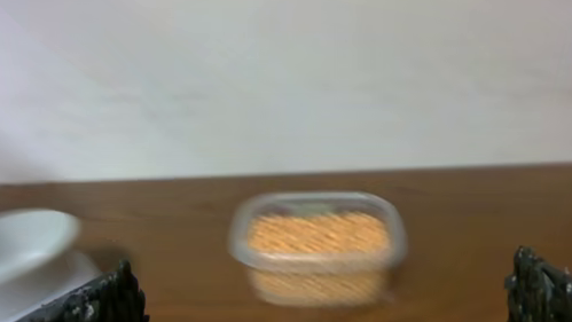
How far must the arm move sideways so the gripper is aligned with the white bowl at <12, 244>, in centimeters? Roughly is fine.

It's 30 cm to the left.

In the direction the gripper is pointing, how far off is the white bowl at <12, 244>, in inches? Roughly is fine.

9 in in the pointing direction.

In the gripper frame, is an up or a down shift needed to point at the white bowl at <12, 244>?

Go down.

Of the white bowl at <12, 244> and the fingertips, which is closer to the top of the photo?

The white bowl at <12, 244> is closer to the top edge than the fingertips.

